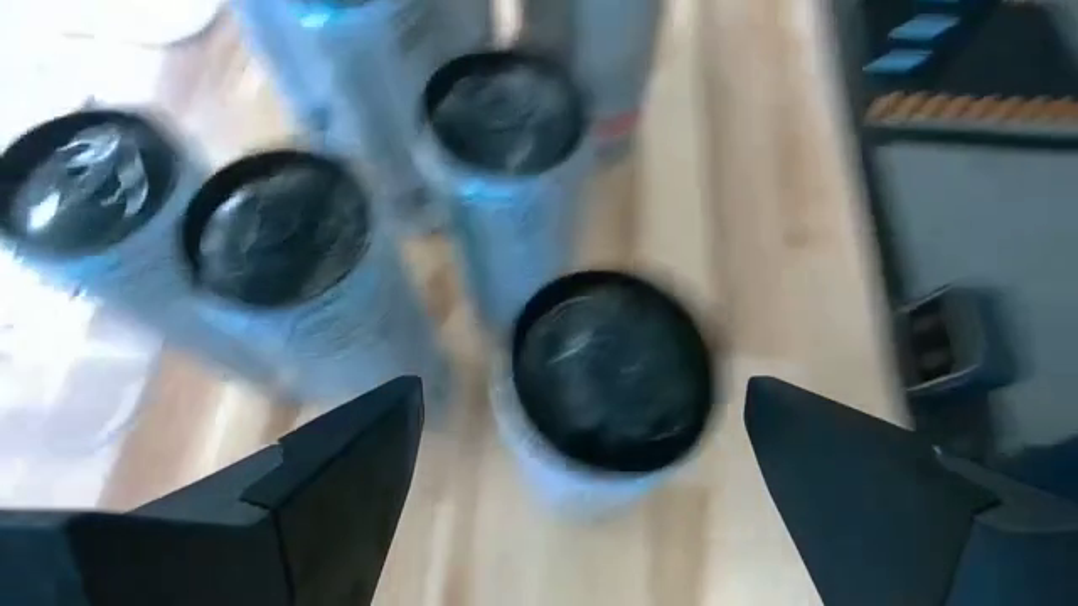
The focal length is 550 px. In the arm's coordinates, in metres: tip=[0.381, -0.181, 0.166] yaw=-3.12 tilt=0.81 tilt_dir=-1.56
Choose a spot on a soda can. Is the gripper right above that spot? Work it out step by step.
Soda can: pixel (103, 177)
Spot straight below the gripper: (586, 426)
Error right in the picture ≈ -0.136 m
Error up in the picture ≈ 0.072 m
Picture right, in the arm's axes = (cos(yaw), sin(yaw)) = (cos(-3.12), sin(-3.12)) = (-1.000, -0.022)
Picture up, in the arm's axes = (-sin(yaw), cos(yaw)) = (0.022, -1.000)
Move = error right * picture right + error up * picture up = -0.136 * (-1.000, -0.022) + 0.072 * (0.022, -1.000) = (0.138, -0.069) m
New position = tip + move = (0.381, -0.181) + (0.138, -0.069) = (0.519, -0.250) m
Length of the move = sqrt(0.138^2 + (-0.069)^2) = 0.154 m
Lined up (within 0.02 m)? 0.154 >= 0.02, so no
